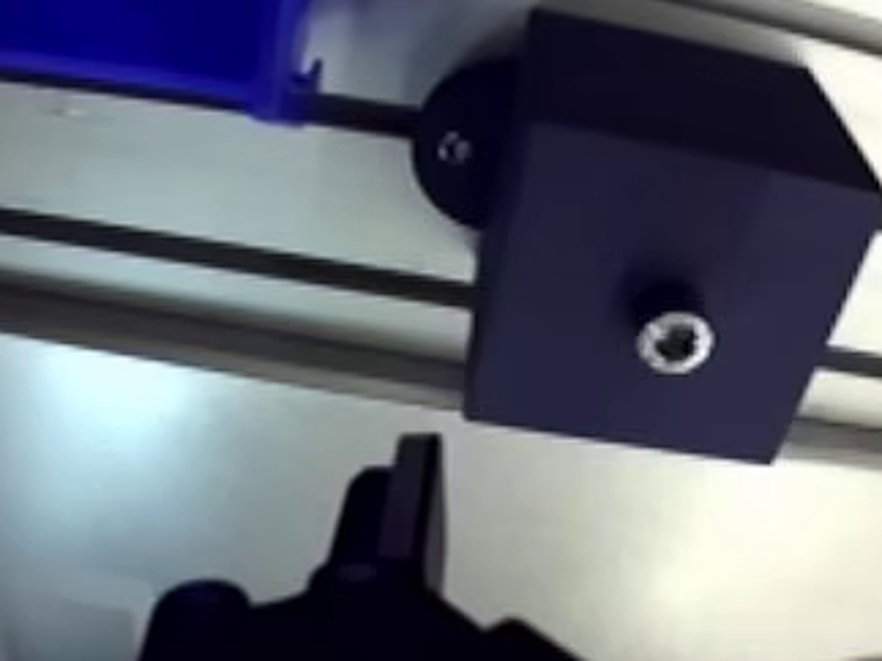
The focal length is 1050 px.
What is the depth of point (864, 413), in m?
0.326
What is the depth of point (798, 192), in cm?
20.0
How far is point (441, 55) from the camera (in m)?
0.257
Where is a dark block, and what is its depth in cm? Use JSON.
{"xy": [577, 167], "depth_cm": 19.9}
